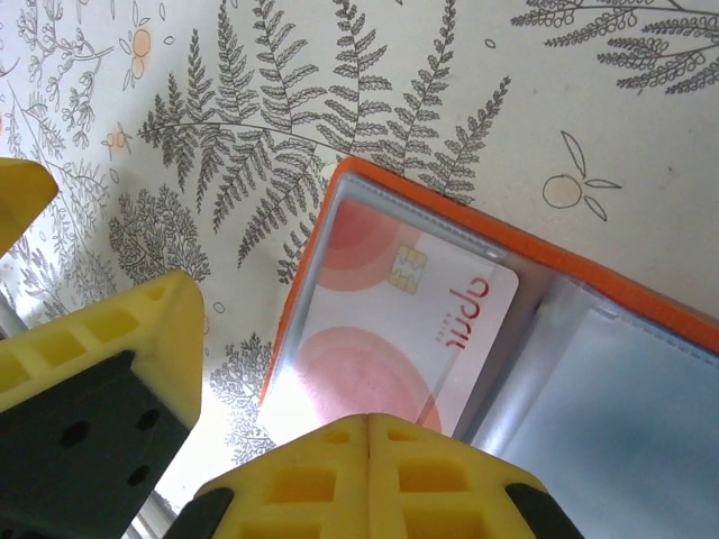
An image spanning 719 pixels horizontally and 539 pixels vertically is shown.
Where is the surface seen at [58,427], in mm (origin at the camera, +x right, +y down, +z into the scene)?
(-59, 31, 85)

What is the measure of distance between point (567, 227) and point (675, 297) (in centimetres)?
2.6

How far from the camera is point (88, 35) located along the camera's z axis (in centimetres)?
20.8

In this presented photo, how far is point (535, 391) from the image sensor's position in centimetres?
11.0

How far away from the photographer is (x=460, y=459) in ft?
0.230

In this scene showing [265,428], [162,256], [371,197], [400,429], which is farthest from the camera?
[162,256]

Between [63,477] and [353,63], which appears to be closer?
[63,477]

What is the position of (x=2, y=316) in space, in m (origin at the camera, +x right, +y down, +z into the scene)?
(-0.254, 0.033, 0.306)

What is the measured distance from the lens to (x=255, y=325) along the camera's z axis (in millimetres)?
164

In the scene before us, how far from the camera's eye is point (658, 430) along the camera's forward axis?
9.5 cm

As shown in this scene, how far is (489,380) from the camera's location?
115 mm

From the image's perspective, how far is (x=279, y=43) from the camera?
144mm

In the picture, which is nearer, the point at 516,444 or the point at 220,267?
the point at 516,444

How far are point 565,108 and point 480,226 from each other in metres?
0.033

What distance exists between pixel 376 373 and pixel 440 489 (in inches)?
2.45

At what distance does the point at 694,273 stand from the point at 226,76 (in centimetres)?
15.5

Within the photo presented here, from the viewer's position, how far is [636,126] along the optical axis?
9.3cm
